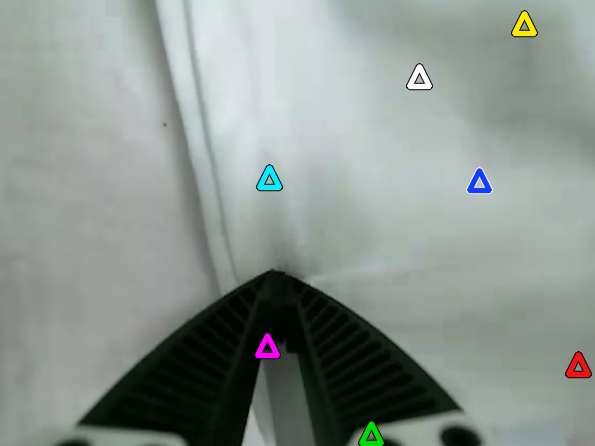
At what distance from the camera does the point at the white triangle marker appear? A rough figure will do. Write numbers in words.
twelve centimetres
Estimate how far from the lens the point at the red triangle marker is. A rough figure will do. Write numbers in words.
thirteen centimetres
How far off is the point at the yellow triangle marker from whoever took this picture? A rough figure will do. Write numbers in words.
twelve centimetres
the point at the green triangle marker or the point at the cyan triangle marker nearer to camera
the point at the green triangle marker
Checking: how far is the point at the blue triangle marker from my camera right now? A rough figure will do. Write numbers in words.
twelve centimetres
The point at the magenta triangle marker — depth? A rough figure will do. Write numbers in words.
twelve centimetres
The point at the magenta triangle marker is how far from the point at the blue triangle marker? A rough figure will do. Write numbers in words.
seven centimetres
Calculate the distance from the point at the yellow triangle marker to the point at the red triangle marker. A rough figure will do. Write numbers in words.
nine centimetres
